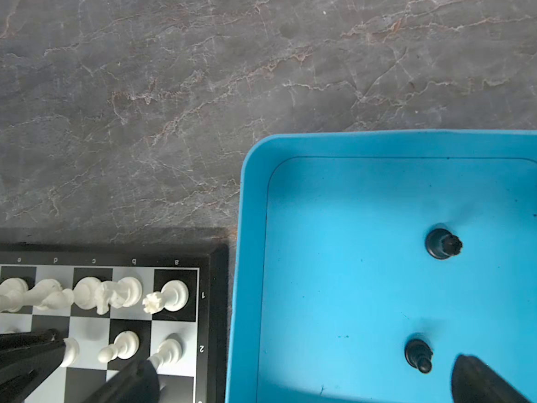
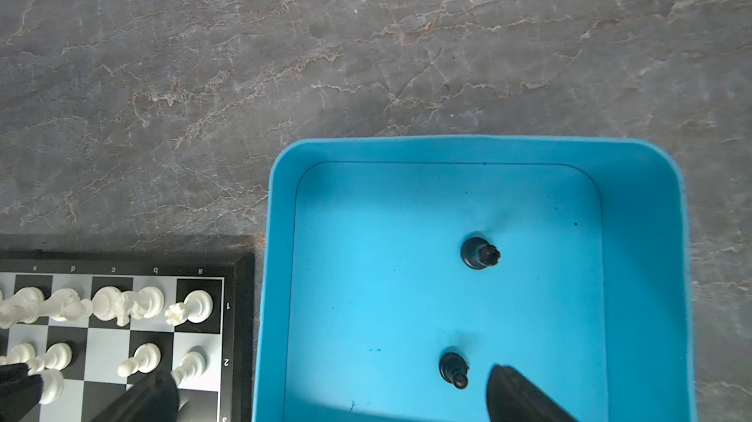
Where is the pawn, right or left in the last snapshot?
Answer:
left
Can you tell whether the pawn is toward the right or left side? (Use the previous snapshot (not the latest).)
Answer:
right
